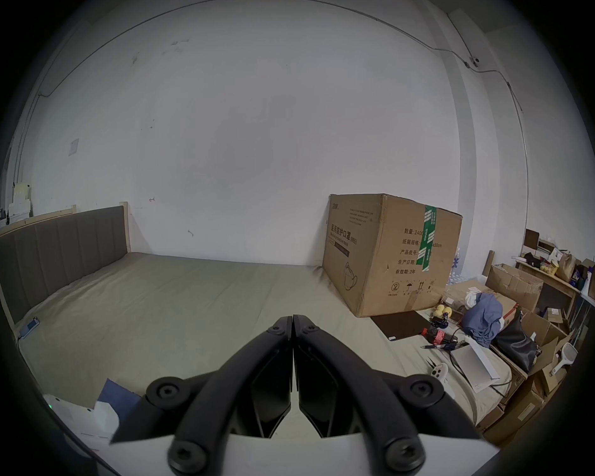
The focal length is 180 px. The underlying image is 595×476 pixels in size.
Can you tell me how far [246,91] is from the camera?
36.09 inches

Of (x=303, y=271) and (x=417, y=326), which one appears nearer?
(x=417, y=326)

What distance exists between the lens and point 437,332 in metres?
0.480

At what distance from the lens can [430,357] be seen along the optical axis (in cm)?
40.3

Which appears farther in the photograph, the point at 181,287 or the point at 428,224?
the point at 181,287

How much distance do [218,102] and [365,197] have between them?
1.126 meters

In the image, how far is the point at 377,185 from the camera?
1.190 metres

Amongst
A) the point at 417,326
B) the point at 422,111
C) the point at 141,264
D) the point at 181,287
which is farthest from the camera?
the point at 422,111

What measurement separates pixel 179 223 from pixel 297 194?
0.825 meters

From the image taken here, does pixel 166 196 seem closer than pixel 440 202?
Yes

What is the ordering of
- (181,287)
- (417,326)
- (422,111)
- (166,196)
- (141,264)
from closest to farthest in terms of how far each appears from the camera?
(417,326) < (181,287) < (141,264) < (166,196) < (422,111)

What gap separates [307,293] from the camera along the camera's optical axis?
2.728ft

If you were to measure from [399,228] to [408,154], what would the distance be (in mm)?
979

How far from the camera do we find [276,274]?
1016 millimetres

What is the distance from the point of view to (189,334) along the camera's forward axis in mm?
451

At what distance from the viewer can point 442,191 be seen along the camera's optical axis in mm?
1278

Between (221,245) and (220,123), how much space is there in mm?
824

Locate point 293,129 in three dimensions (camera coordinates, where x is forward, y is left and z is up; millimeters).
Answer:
(1030, 27, 704)

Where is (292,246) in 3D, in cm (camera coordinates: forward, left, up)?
(120.7, 3.5, -5.9)

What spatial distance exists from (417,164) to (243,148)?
1340 mm

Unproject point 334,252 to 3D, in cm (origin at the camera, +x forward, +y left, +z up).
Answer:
(103.3, -21.7, -8.4)

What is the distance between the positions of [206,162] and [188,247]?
594 mm

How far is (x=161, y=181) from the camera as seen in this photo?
0.969 metres
